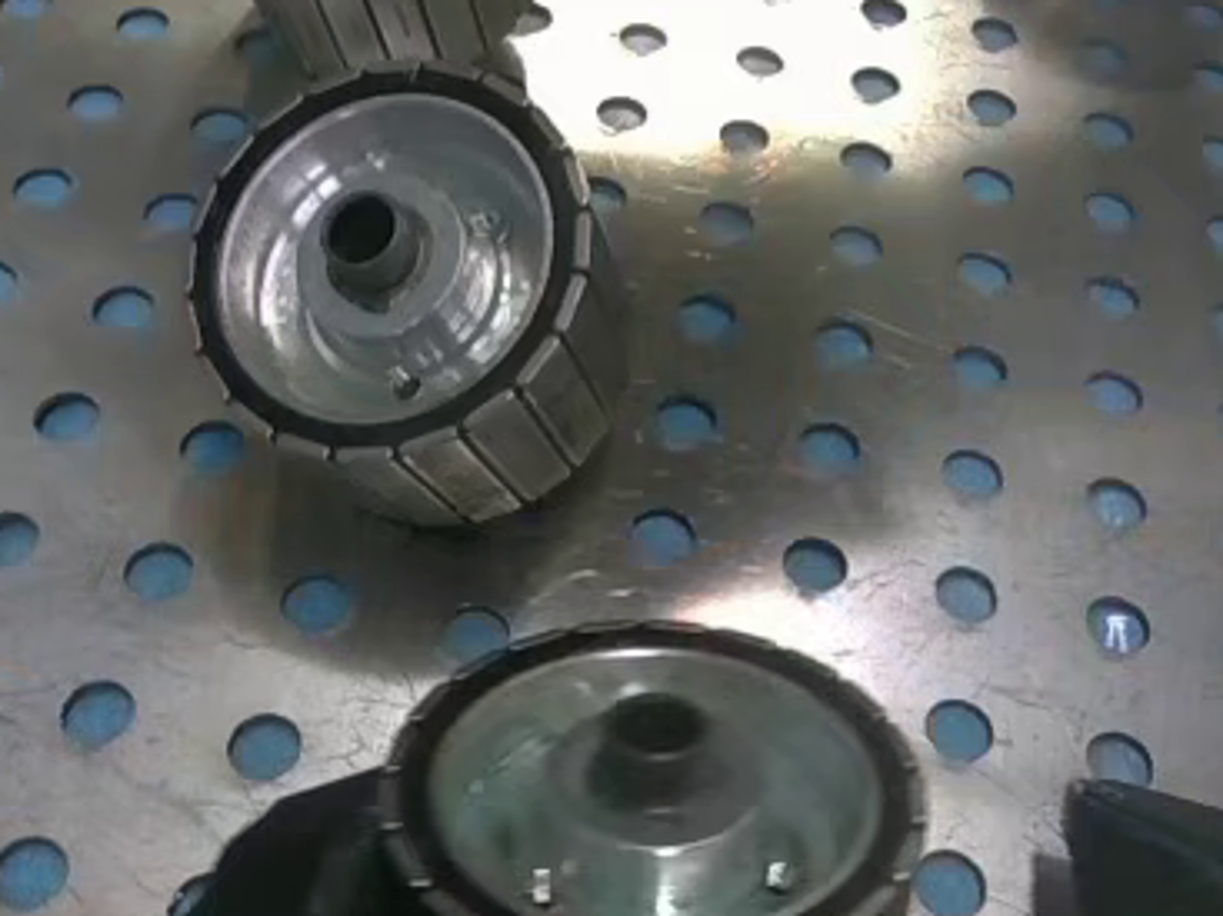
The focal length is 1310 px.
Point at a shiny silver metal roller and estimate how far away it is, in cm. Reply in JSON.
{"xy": [404, 294], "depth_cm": 10.8}
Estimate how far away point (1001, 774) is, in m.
0.115
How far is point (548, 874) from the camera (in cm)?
8.4
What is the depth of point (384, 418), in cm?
10.8
